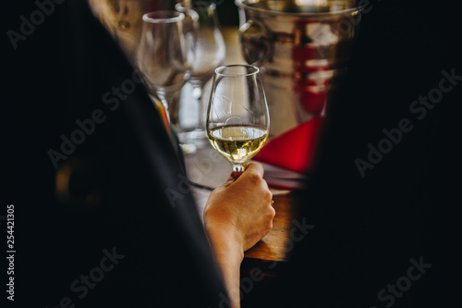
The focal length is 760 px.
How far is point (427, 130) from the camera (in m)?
0.860
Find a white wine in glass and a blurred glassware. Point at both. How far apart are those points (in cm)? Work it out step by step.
White wine in glass: at (237, 114), depth ≈ 85.4 cm
Blurred glassware: at (164, 57), depth ≈ 98.5 cm
Offset in the image plane ≈ 12.3 cm
Depth offset = 98.5 − 85.4 = 13.1 cm
Straight-line distance = √(offset in the image plane² + depth offset²) = √(12.3² + 13.1²) = 18.0 cm
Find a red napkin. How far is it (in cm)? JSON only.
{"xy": [293, 147], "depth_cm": 97.1}
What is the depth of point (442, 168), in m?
0.856
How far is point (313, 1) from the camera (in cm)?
105.5
